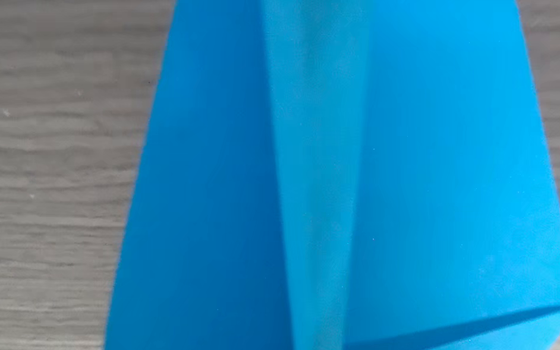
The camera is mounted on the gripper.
**I'm wondering how far the spot at pixel (11, 196) is from the spot at pixel (93, 130).
A. 3.8 inches
B. 2.2 inches
C. 1.2 inches
D. 0.7 inches**
C

**I'm wondering how far the spot at pixel (65, 222) is from the spot at pixel (68, 5).
A. 4.4 inches
B. 2.1 inches**
B

**I'm wondering how far the spot at pixel (103, 66) is from the spot at pixel (109, 175).**
1.0 inches

**Looking at this photo, what's the depth of the spot at pixel (103, 66)?
A. 1.3 inches
B. 4.3 inches
C. 2.4 inches
D. 7.8 inches**
B

**Which one is more distant from the lens: the spot at pixel (93, 130) or the spot at pixel (508, 158)?
A. the spot at pixel (93, 130)
B. the spot at pixel (508, 158)**
A

**What's the range from the camera to the spot at pixel (11, 196)?
A. 4.7 inches
B. 7.9 inches
C. 13.2 inches**
A

**Where along the depth axis is the spot at pixel (109, 175), counting from the camera?
A. 4.5 inches
B. 8.5 inches
C. 1.2 inches
D. 2.4 inches**
A

**Let me know the depth of the spot at pixel (68, 5).
A. 13.6 inches
B. 7.6 inches
C. 4.3 inches
D. 24.3 inches**
C

